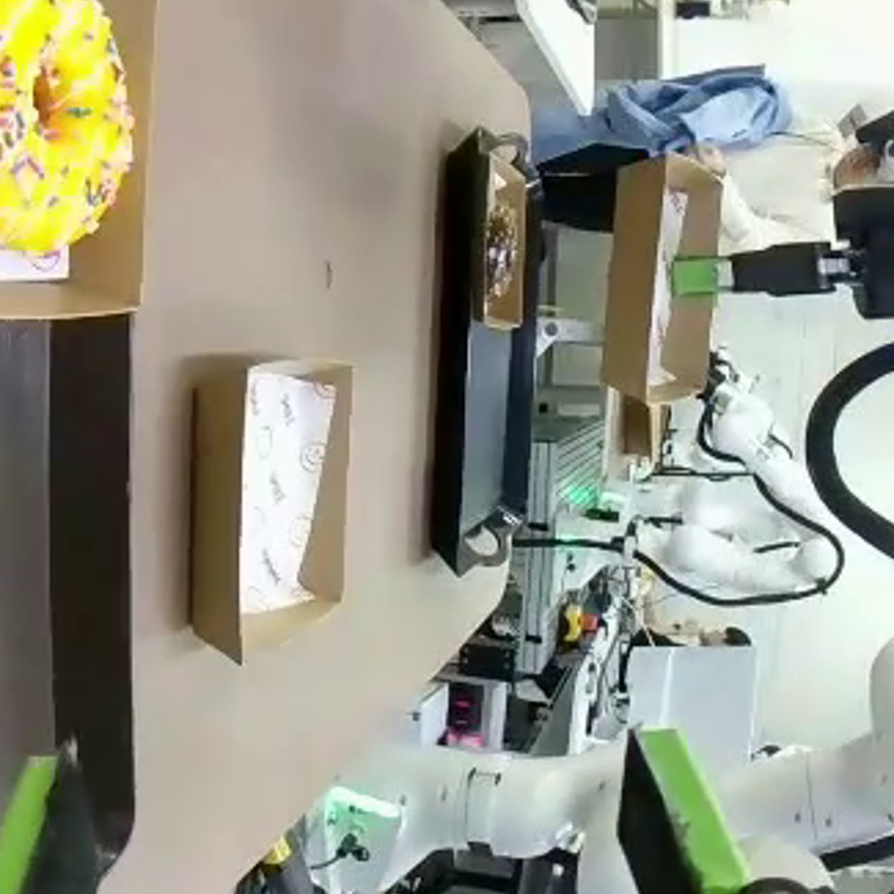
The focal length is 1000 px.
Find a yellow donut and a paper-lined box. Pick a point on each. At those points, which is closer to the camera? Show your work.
Yellow donut: at (20, 83), depth ≈ 26.8 cm
Paper-lined box: at (276, 416), depth ≈ 55.3 cm
Compare the depths: 26.8 < 55.3
Answer: yellow donut
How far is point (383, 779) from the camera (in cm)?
105.2
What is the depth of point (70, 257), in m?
0.350
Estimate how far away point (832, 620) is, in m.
4.135
